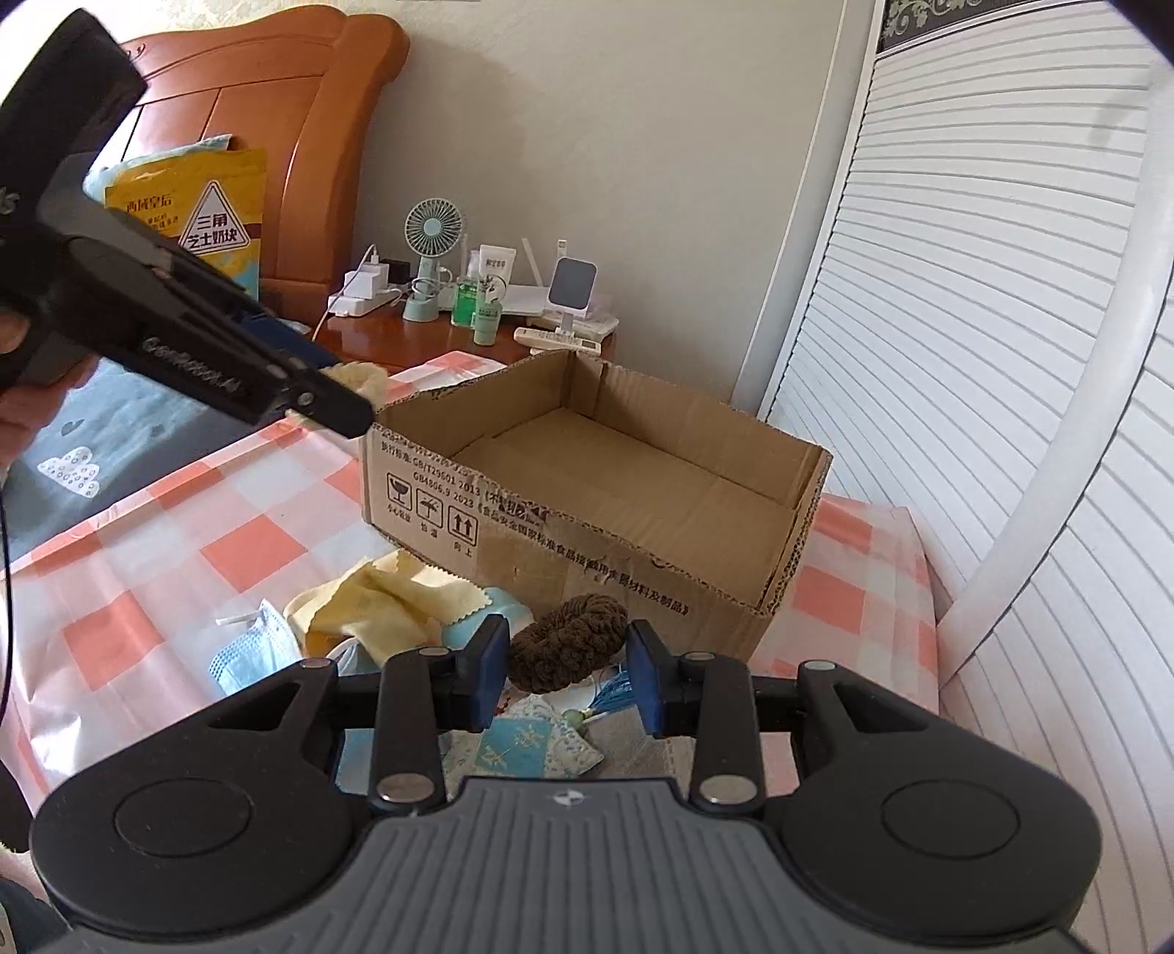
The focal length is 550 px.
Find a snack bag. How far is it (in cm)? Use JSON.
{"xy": [205, 200], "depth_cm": 55.8}
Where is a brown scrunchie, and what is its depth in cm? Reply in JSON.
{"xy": [572, 641], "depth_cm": 13.4}
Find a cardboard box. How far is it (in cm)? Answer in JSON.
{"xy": [552, 478], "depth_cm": 40.3}
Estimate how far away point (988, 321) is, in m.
0.40
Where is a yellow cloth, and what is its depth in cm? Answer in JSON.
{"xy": [397, 601], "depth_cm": 25.0}
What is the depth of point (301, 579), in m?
0.30
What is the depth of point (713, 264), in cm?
96.6
